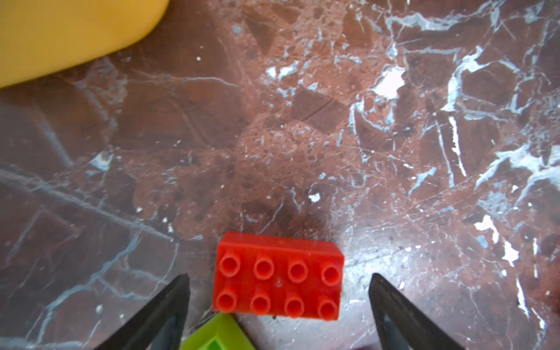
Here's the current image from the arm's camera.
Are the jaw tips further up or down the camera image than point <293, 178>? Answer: down
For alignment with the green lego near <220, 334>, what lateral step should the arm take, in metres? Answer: left by 0.028
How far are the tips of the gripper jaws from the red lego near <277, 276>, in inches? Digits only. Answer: 0.2
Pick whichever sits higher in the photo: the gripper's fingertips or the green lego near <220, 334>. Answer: the gripper's fingertips
